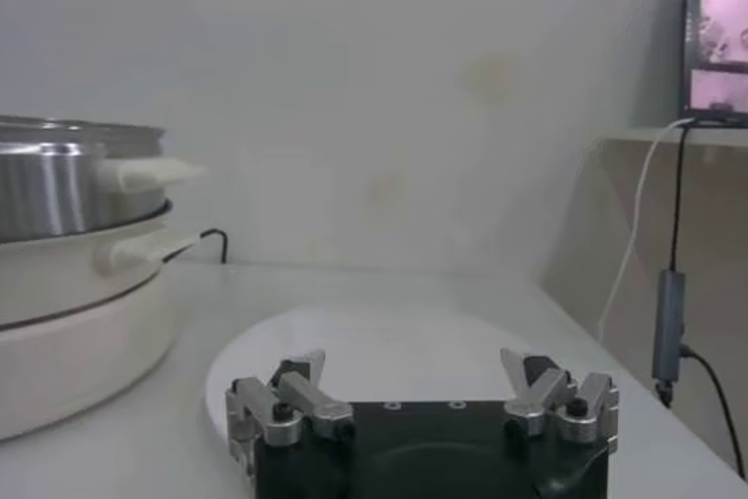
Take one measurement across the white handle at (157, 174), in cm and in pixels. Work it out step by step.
True span ≈ 8.8 cm
Endpoints: (98, 178), (203, 172)
Span in pixels = √((203 - 98)² + (178 - 172)²) = 105 px
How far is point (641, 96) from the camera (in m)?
0.690
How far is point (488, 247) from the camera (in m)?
0.754
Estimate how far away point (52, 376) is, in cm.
31.9
